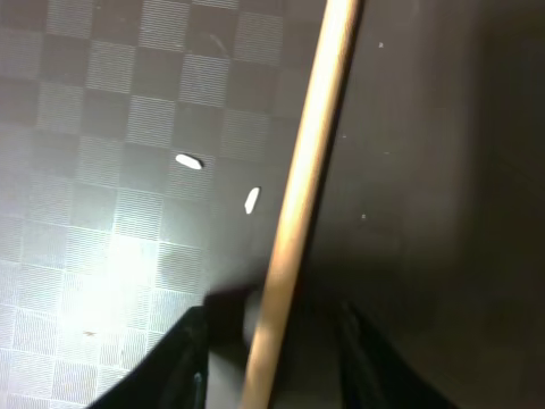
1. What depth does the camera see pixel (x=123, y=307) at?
10.2 centimetres.
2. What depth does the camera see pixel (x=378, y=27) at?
9.3 centimetres.
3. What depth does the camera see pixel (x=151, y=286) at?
10.1 centimetres.
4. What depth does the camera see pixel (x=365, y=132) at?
9.5 centimetres.
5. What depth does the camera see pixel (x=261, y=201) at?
9.8 centimetres.
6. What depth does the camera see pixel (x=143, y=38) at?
9.6 centimetres.
